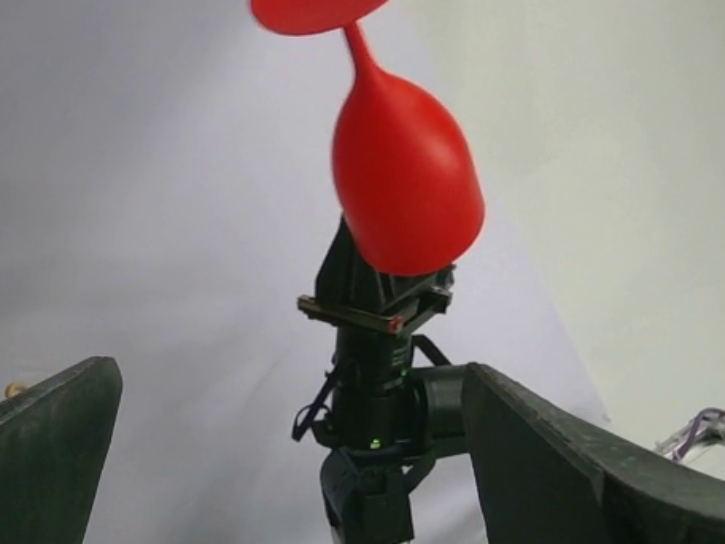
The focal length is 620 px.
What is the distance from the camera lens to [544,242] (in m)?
0.974

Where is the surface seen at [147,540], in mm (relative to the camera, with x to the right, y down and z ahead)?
(-274, 341, 757)

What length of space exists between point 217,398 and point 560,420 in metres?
0.725

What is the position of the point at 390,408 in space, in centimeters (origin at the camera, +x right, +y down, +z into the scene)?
(2.1, 10.3, 47.2)

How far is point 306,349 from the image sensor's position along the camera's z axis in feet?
2.683

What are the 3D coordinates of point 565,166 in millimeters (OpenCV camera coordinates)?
(307, -160, 982)

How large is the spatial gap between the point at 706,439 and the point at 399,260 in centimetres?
75.6

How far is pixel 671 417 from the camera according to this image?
1.035 m

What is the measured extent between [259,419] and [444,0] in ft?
2.141

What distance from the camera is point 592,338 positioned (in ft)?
3.265

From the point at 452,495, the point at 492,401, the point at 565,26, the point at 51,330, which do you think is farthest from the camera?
the point at 565,26

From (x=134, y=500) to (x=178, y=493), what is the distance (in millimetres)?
56

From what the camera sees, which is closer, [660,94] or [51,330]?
[51,330]

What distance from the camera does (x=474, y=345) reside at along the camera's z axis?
91.7 cm

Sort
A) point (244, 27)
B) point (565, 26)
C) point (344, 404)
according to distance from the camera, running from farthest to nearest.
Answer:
1. point (565, 26)
2. point (244, 27)
3. point (344, 404)

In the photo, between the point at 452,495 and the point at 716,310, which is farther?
the point at 716,310

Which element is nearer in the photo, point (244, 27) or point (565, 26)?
point (244, 27)

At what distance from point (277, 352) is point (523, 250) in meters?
0.397

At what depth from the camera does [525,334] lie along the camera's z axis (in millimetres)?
943

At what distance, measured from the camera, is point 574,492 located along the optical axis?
0.091 metres

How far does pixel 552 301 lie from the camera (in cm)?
96.1

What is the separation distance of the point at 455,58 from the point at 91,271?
1.955 ft

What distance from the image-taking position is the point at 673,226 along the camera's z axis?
3.377 ft
